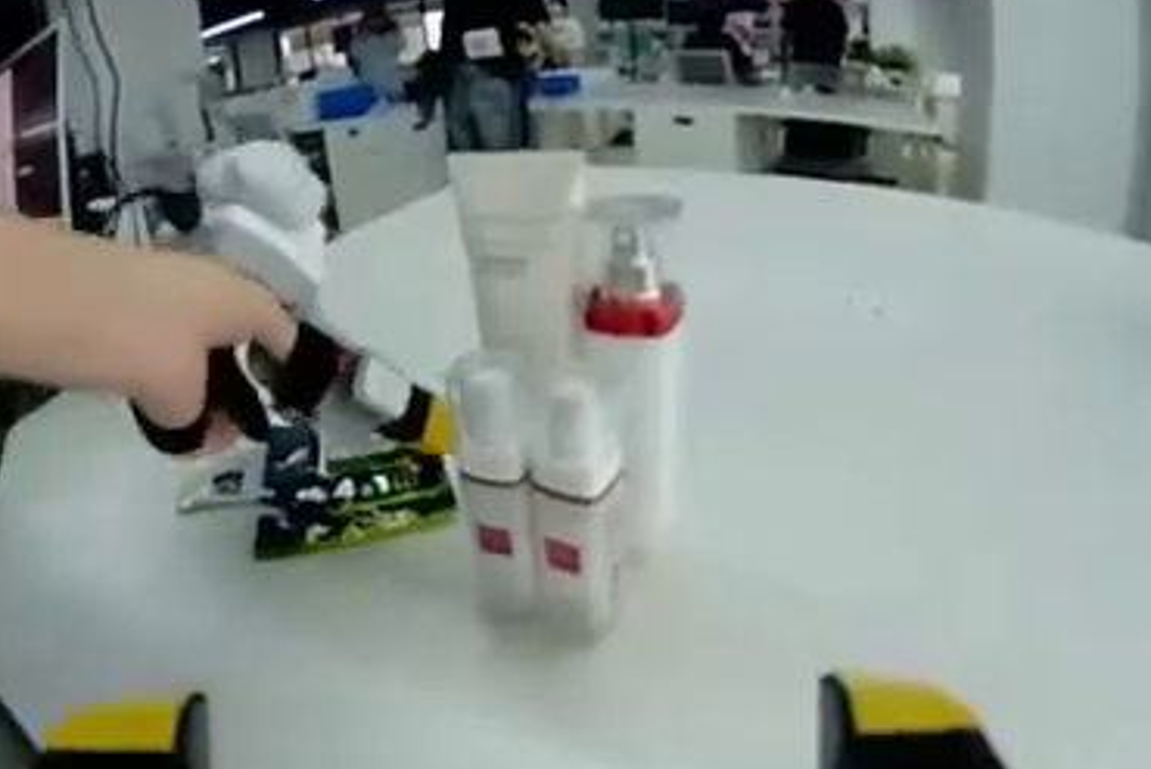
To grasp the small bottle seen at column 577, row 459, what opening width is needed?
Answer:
30 mm
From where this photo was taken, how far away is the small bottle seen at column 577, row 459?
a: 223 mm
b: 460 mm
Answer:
a: 223 mm
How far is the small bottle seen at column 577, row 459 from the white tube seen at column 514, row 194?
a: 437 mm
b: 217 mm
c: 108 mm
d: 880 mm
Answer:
c: 108 mm
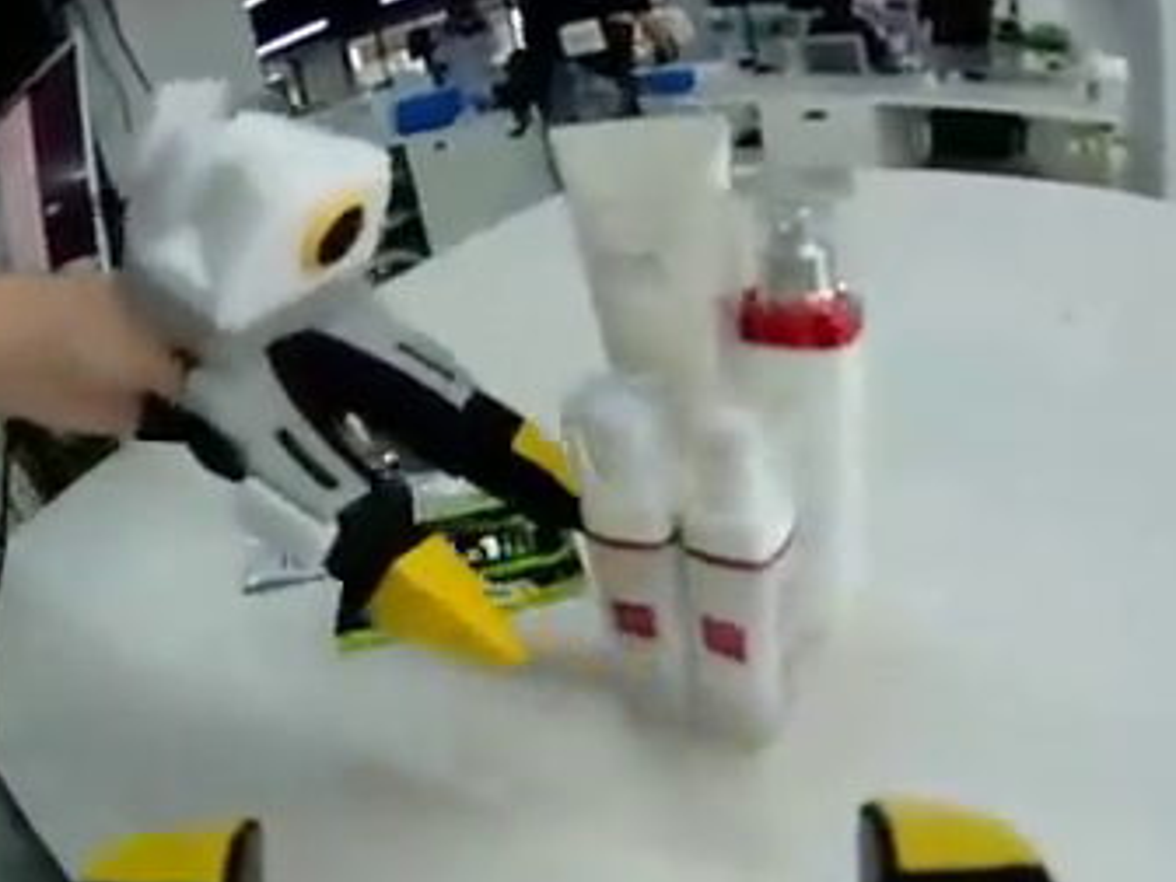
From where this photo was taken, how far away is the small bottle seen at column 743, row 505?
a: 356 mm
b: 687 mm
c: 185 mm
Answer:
c: 185 mm
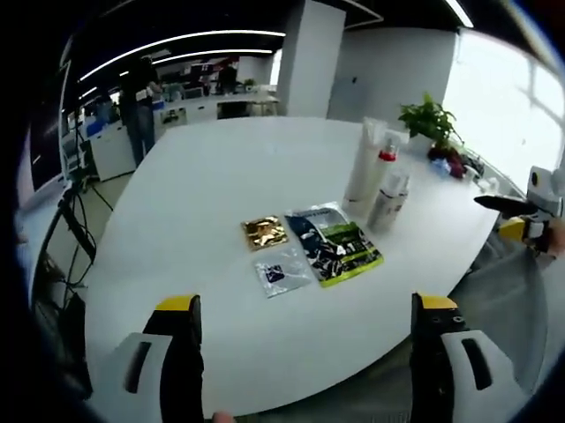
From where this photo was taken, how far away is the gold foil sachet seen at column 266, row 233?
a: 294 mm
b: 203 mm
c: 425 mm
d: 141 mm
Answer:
a: 294 mm
